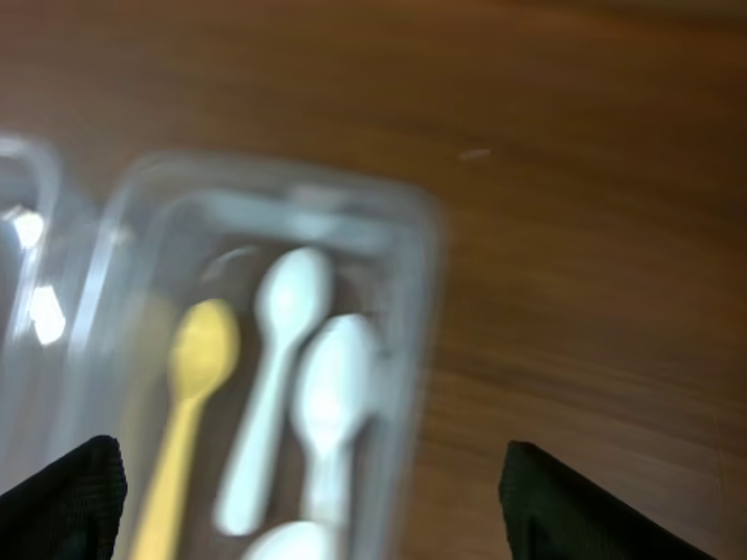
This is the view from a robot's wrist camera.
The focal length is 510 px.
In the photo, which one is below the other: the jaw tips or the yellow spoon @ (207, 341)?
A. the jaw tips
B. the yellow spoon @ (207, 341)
A. the jaw tips
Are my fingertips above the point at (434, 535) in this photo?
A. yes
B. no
A. yes
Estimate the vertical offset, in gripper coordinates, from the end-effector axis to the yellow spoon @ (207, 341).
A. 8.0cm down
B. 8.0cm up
A. 8.0cm down
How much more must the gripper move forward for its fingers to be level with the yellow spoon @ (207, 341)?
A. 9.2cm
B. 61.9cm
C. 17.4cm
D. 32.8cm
C. 17.4cm
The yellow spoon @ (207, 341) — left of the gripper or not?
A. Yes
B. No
A. Yes
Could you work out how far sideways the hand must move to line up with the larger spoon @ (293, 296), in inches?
0.4in left.
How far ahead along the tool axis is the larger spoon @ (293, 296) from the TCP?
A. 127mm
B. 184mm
B. 184mm
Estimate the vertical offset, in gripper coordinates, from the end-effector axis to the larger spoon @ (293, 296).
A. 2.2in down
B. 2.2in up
A. 2.2in down
